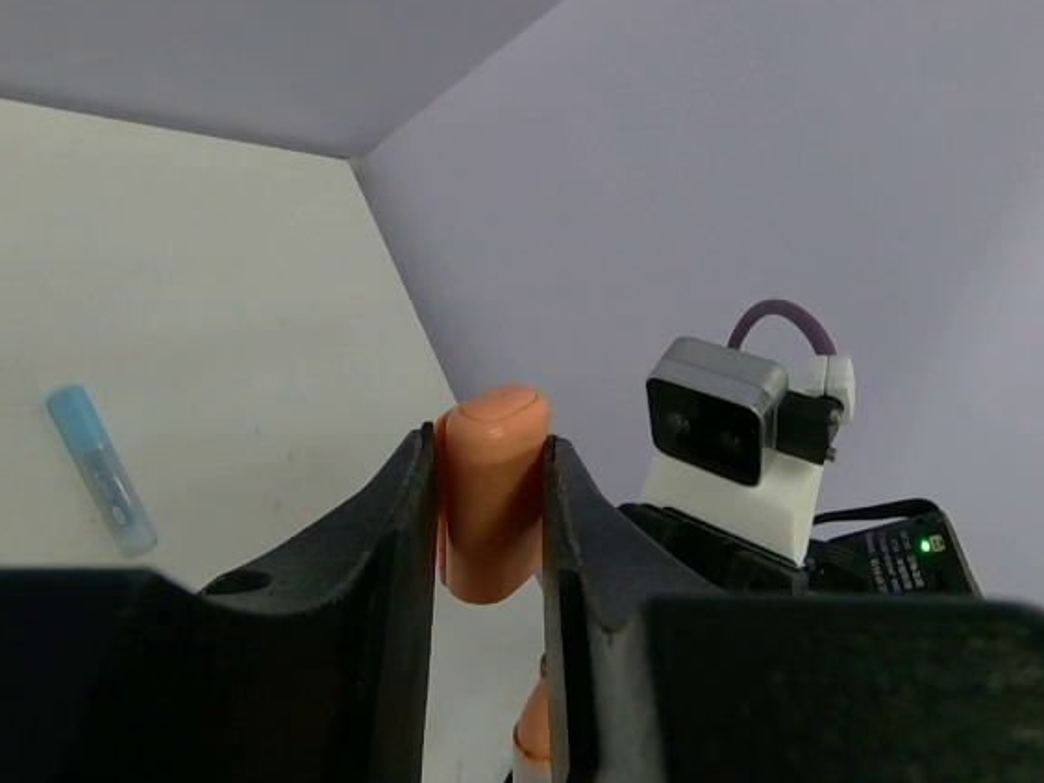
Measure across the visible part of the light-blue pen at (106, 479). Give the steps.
Real size: about 12.1 cm
Edge pixels: (61, 389), (144, 554)
Apparent size = sqrt((144 - 61)^2 + (554 - 389)^2) = 185 px
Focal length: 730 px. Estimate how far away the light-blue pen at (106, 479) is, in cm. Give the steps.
Depth = focal length * real size / apparent size = 730 * 12.1 / 185 = 47.7 cm
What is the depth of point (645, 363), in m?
0.791
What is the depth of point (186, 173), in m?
0.655
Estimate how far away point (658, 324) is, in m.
0.778
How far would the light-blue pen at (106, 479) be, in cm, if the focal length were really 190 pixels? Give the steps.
Depth = focal length * real size / apparent size = 190 * 12.1 / 185 = 12.4 cm
